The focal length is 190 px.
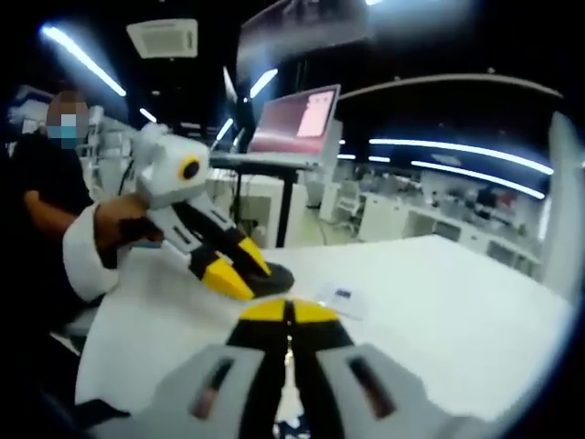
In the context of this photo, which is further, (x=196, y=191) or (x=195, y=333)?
(x=196, y=191)

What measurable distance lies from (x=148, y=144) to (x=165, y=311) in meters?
0.180

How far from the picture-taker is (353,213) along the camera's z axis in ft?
10.340

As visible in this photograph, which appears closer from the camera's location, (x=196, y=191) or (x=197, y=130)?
(x=196, y=191)

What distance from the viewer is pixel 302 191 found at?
1.912 metres

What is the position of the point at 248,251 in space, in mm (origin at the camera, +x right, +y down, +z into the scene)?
(-49, 38, 211)

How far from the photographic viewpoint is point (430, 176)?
161.28 inches

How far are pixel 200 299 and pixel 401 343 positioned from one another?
252 millimetres

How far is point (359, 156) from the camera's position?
501.2cm

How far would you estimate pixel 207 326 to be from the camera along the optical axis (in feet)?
0.543

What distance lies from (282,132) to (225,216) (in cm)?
43.2

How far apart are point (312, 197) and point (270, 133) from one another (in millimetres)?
3854

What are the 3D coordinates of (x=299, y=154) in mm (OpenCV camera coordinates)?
(22, -171, 497)

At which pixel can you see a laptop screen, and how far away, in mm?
[298, 120], 521 mm

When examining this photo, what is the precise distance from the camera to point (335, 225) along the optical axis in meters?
3.584

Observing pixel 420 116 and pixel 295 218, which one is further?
pixel 420 116

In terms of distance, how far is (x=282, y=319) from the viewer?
91 mm

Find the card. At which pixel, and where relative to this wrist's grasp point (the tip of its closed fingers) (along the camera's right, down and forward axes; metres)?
[343, 294], offset (0.067, 0.061, 0.137)

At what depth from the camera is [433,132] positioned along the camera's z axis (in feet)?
10.427

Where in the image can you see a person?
[54,210]
